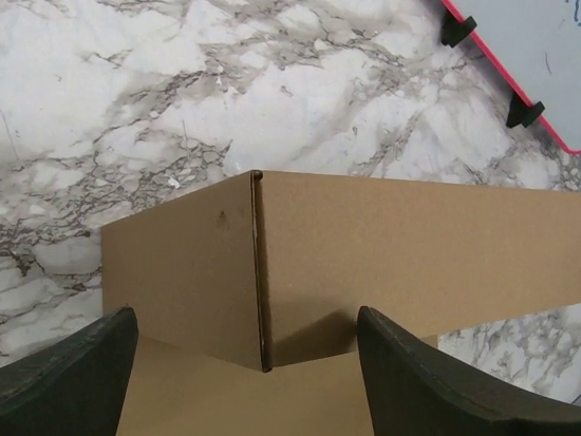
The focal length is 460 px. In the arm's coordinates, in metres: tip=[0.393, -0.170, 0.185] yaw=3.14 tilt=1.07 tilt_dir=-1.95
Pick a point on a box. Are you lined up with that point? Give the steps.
Box: at (245, 266)
Spot straight below the gripper: (245, 316)
Error right in the picture ≈ -0.004 m
Error up in the picture ≈ 0.016 m
Picture right, in the arm's axes = (cos(yaw), sin(yaw)) = (cos(3.14), sin(3.14)) = (-1.000, 0.002)
Picture up, in the arm's axes = (-sin(yaw), cos(yaw)) = (-0.002, -1.000)
Move = error right × picture right + error up × picture up = -0.004 × (-1.000, 0.002) + 0.016 × (-0.002, -1.000) = (0.004, -0.016) m
Goal = tip + move = (0.393, -0.170) + (0.004, -0.016) = (0.397, -0.186) m
Distance to move = √(0.004² + (-0.016)²) = 0.016 m
Lined up (within 0.02 m)? 0.016 < 0.02, so yes
